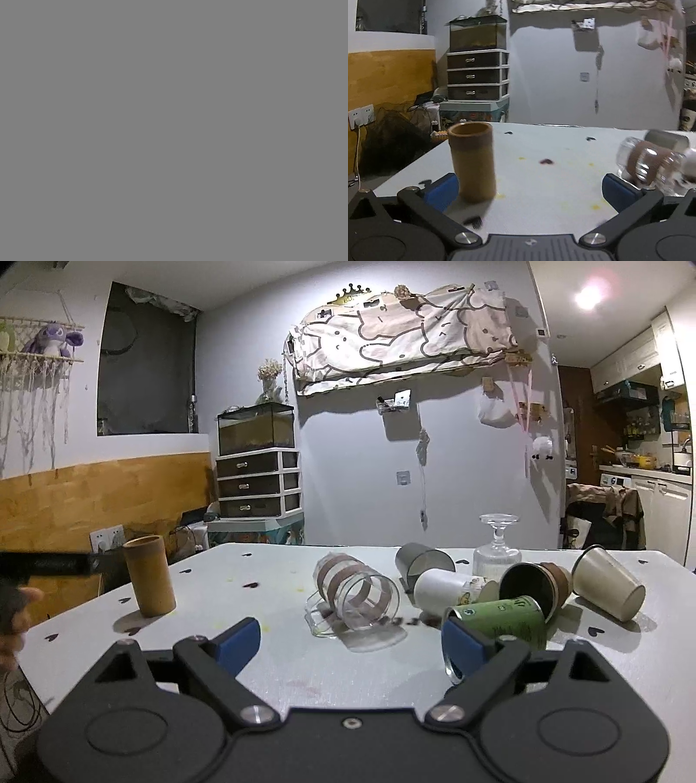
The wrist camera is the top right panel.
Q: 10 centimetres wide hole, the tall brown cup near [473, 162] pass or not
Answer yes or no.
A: yes
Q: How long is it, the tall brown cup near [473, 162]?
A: 13.7 centimetres
